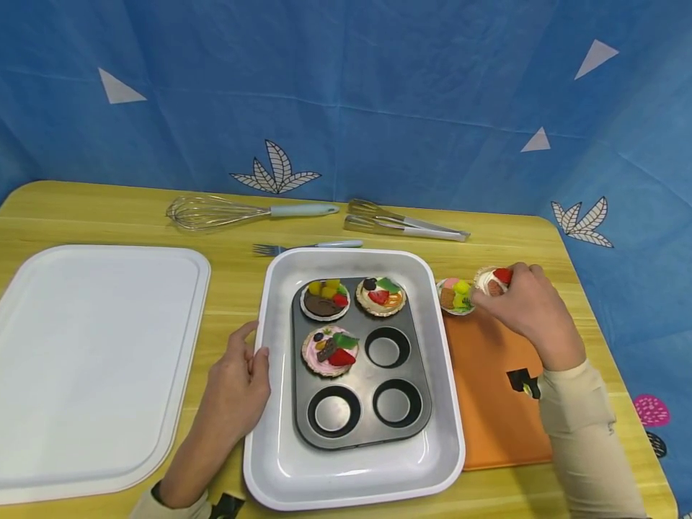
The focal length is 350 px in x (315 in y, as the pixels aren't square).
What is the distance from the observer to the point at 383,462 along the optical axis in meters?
0.443

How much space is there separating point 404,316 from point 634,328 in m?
0.451

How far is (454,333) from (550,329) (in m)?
0.224

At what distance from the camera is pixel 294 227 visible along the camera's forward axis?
0.652 m

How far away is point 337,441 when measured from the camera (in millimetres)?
445

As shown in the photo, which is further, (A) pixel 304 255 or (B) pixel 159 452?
(A) pixel 304 255

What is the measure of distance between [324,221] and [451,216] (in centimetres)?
25.9

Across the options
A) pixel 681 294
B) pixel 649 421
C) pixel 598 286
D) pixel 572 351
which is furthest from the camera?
pixel 598 286

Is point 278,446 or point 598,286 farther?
point 598,286

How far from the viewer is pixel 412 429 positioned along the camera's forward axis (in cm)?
45.7

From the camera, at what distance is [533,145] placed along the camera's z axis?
55.8 cm

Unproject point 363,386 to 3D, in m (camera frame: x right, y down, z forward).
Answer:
(0.024, 0.190, 0.474)

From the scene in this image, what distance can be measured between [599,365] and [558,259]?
227 mm

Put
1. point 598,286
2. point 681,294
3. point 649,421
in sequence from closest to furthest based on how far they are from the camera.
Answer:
point 681,294, point 649,421, point 598,286

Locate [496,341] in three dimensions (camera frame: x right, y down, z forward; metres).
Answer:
(0.247, 0.150, 0.555)

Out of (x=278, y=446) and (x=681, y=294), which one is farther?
(x=681, y=294)

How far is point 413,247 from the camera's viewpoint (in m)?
0.645

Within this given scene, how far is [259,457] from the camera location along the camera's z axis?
0.430 metres

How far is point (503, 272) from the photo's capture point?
1.493 feet

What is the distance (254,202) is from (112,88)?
0.255m

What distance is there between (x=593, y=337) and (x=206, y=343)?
635 millimetres

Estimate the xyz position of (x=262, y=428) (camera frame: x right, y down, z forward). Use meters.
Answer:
(-0.101, 0.229, 0.443)

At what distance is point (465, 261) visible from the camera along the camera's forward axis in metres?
0.640
